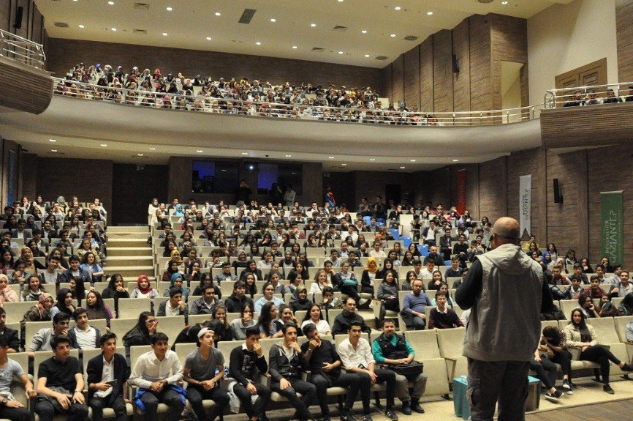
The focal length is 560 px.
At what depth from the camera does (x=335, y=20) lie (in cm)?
1686

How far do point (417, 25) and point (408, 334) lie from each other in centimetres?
1377

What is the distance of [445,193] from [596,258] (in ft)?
20.2

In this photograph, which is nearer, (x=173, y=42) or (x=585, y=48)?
(x=585, y=48)

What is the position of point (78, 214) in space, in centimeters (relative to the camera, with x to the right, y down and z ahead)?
(-509, 10, 1195)

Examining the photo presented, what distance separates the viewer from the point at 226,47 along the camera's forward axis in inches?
750

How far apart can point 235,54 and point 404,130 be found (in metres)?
7.52

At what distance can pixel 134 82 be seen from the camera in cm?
1395

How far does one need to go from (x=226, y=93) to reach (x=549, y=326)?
36.7ft

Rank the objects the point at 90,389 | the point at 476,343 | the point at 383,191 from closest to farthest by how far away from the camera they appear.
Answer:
the point at 476,343, the point at 90,389, the point at 383,191

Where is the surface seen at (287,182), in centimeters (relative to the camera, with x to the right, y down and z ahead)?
(-91, -88, 1763)

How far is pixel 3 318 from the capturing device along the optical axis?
4.93 metres

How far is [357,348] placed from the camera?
5222 mm

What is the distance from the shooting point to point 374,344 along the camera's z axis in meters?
5.32

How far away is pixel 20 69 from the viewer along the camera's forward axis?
30.8 ft

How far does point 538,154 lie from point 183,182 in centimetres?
996

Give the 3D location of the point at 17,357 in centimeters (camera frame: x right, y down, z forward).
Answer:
(-241, 119, 449)

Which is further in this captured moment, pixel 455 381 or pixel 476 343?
pixel 455 381

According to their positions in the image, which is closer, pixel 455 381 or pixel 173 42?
pixel 455 381

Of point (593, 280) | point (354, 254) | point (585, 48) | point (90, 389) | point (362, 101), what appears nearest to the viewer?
point (90, 389)

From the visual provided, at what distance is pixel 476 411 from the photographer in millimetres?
2482

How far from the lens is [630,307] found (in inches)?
291

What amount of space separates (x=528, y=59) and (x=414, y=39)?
4079mm
